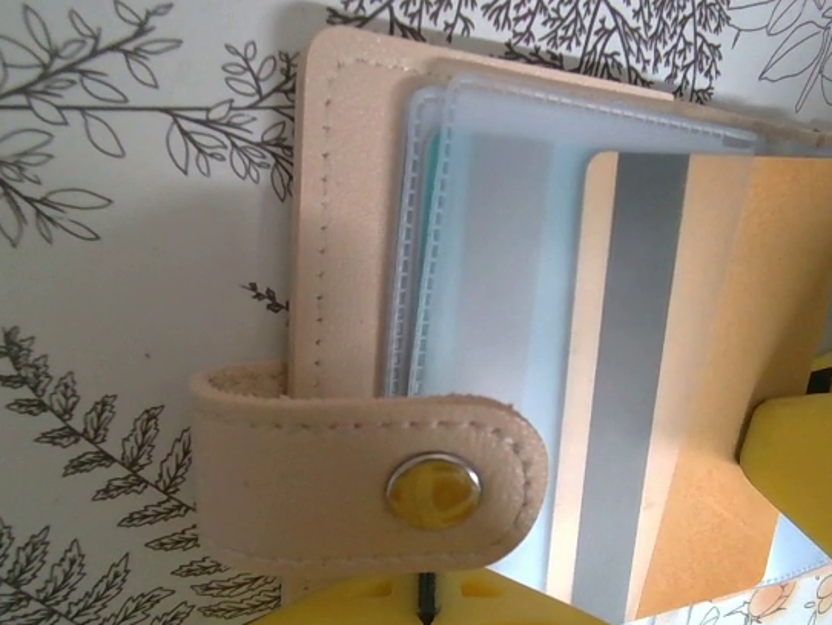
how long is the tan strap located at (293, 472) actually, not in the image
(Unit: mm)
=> 37
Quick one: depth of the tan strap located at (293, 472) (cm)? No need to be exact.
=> 6
